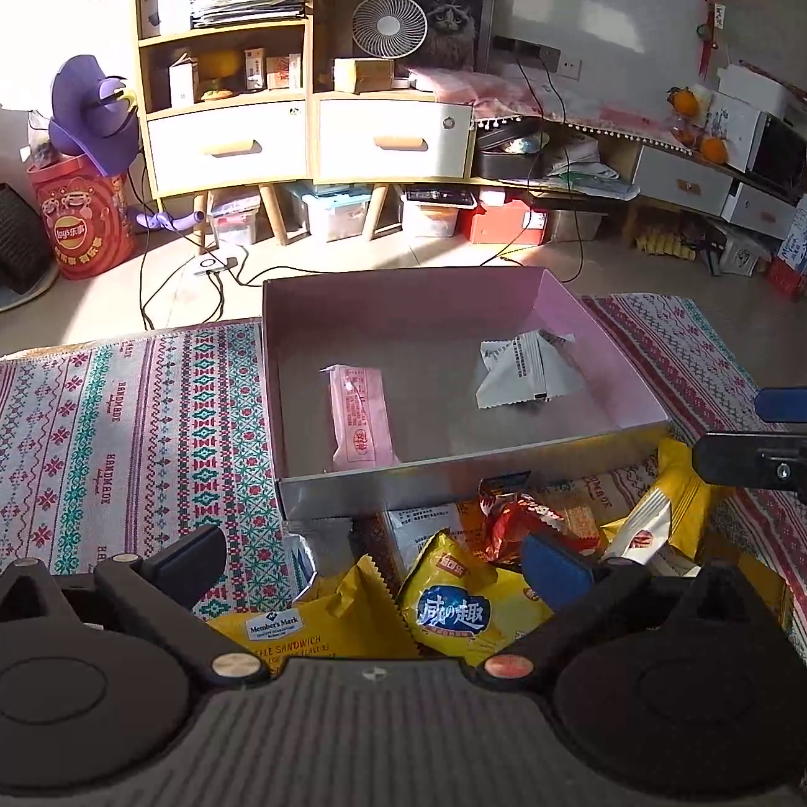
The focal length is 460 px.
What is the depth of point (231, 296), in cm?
96.8
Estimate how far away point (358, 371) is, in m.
0.294
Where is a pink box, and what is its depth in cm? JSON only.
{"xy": [450, 478], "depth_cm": 24.2}
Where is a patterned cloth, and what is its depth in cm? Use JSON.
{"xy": [128, 423], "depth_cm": 29.7}
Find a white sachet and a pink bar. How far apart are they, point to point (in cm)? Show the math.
White sachet: at (531, 373), depth ≈ 29.1 cm
Pink bar: at (357, 416), depth ≈ 26.8 cm
Gap in the image plane ≈ 11.7 cm
Depth gap = 29.1 − 26.8 = 2.3 cm
Distance = √(gap in the image plane² + depth gap²) = √(11.7² + 2.3²) = 11.9 cm
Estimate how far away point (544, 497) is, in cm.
25.1
